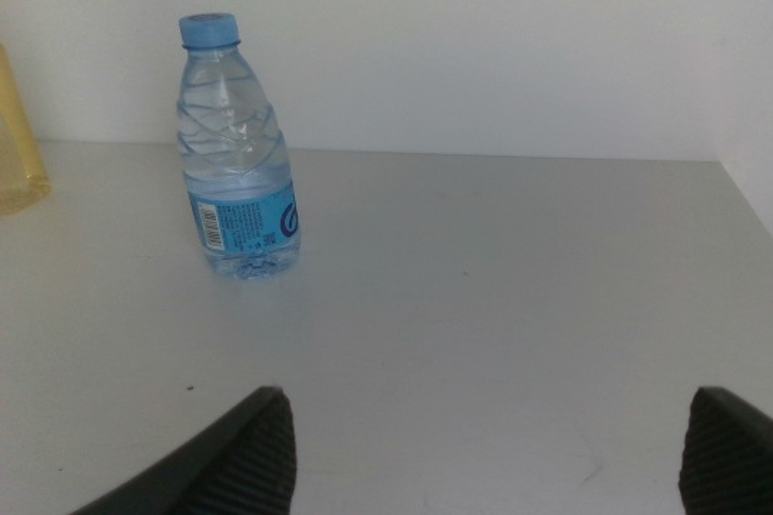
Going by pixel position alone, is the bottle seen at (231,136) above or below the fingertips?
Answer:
above
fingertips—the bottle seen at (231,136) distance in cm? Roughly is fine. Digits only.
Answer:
32
